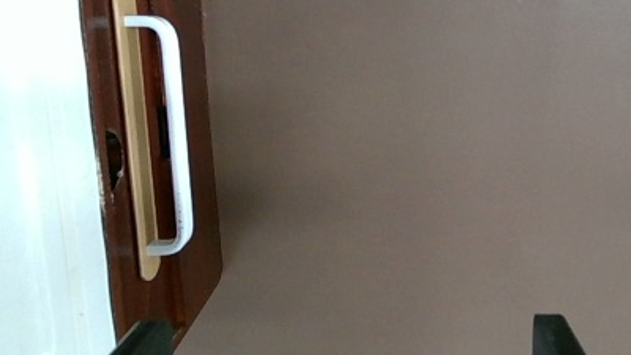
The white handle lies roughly 30.0 cm from the fingertips.
